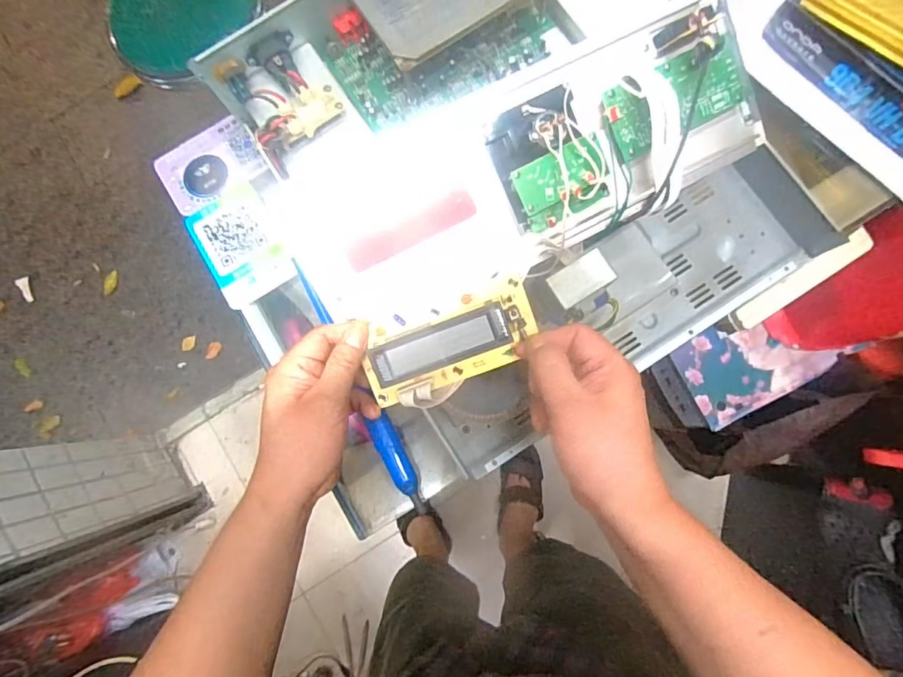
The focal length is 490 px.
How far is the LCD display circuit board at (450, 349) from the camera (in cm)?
38.2
